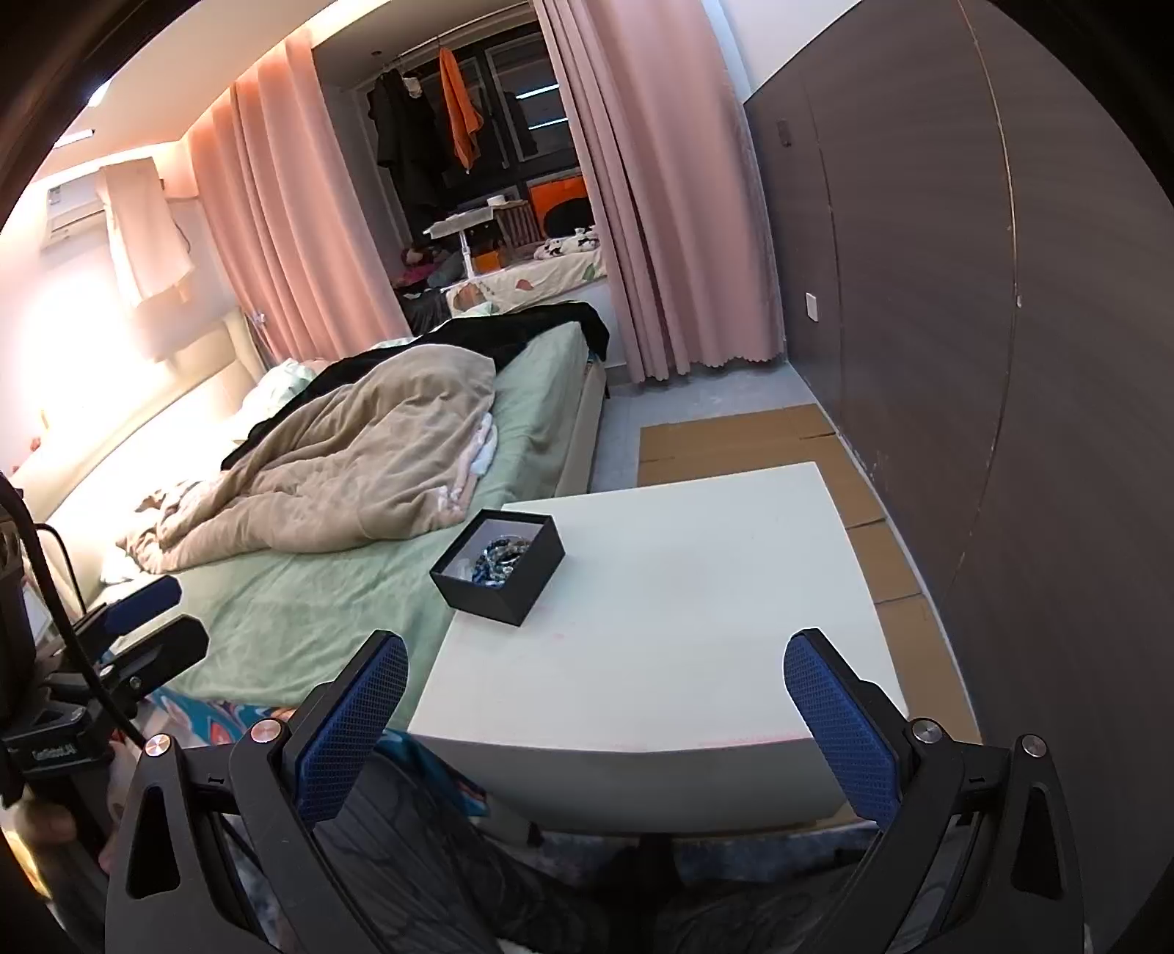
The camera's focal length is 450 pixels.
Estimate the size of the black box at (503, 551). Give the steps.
Real size: about 13.3 cm
Opposite edges: (466, 611), (527, 514)
Apparent size = sqrt((527 - 466)^2 + (611 - 514)^2) = 115 px
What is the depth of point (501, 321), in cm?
140.0
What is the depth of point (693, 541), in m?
0.491
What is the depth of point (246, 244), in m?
1.528
